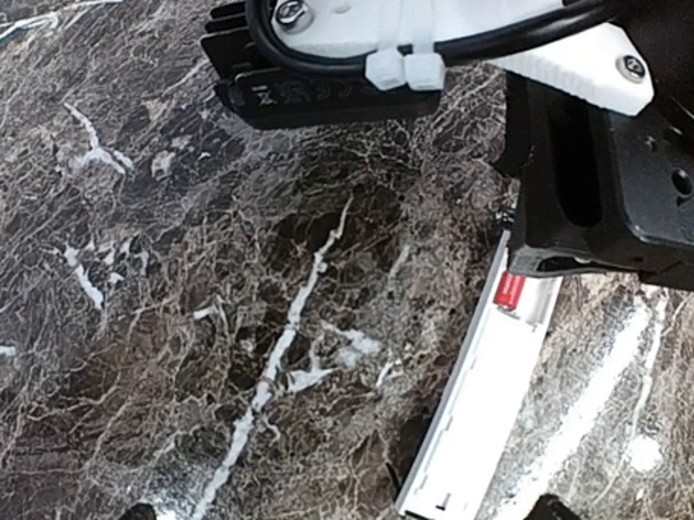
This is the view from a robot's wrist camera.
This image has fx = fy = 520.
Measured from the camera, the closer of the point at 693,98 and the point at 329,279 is the point at 693,98.
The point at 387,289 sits 9 in from the camera.
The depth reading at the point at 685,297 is 9 in.
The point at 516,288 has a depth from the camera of 8 in.
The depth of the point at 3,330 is 9 in.
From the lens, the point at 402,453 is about 8 in away.
